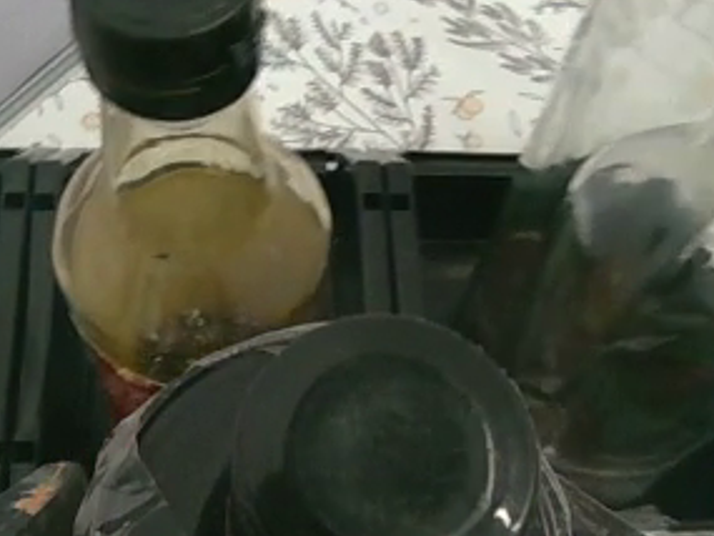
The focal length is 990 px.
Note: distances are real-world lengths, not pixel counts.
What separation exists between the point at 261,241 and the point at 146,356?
0.122ft

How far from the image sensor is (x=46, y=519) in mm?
127

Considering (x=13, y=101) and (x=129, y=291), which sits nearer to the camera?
(x=129, y=291)

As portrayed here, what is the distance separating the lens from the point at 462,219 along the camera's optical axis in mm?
409

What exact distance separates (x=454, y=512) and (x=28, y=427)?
0.747ft

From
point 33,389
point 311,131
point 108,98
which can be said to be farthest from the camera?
point 311,131

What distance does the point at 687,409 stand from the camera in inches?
9.22

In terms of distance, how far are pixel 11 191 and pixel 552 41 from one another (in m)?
0.279

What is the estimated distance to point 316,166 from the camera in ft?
1.229

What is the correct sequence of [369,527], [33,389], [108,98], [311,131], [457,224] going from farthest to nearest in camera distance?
[311,131] → [457,224] → [33,389] → [108,98] → [369,527]

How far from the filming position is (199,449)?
0.124 metres

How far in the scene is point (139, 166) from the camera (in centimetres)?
18.6

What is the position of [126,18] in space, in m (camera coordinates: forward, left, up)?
(0.150, 0.035, 0.037)

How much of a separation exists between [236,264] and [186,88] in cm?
6.3

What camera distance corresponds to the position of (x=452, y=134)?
1.509ft

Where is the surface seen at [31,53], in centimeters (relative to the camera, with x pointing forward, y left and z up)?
(48.3, 15.9, 10.3)

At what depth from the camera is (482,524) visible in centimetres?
9.5

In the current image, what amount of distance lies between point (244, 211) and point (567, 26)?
33.4 cm

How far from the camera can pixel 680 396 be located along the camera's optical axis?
23.1 cm

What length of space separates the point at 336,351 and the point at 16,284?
0.763ft

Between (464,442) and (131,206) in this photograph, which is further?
(131,206)

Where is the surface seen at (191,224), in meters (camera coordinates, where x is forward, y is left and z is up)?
(0.204, 0.034, 0.009)

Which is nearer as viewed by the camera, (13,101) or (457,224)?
(457,224)
